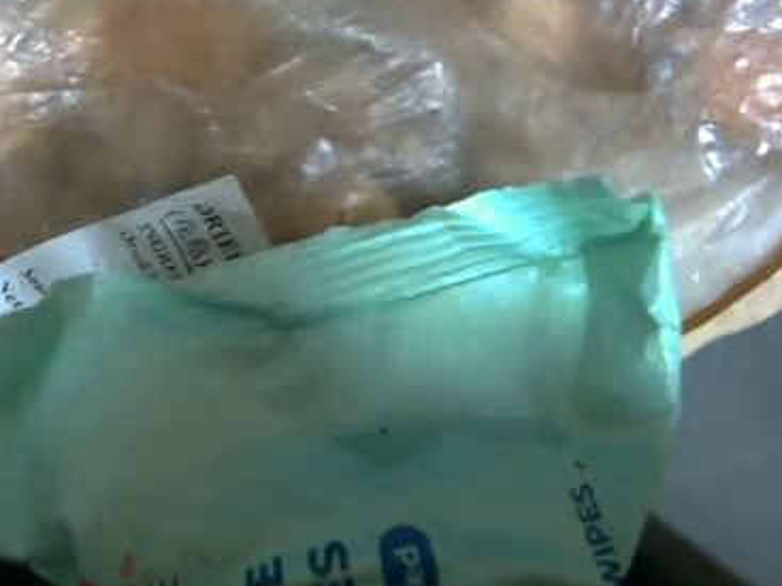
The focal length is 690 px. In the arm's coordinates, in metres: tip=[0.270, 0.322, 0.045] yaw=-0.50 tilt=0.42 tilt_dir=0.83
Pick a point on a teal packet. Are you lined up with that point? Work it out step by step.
Teal packet: pixel (346, 429)
Where the gripper would land: (319, 488)
Offset right in the picture ≈ 0.000 m
Offset up in the picture ≈ 0.017 m
Picture right, in the arm's axes = (cos(yaw), sin(yaw)) = (cos(-0.50), sin(-0.50)) = (0.878, -0.479)
Picture up, in the arm's axes = (-sin(yaw), cos(yaw)) = (0.479, 0.878)
Move = offset right × picture right + offset up × picture up = 0.000 × (0.878, -0.479) + 0.017 × (0.479, 0.878) = (0.008, 0.015) m
Goal = tip + move = (0.270, 0.322) + (0.008, 0.015) = (0.278, 0.337) m
Length of the move = √(0.008² + 0.015²) = 0.017 m
Lined up (within 0.02 m)? 0.017 < 0.02, so yes
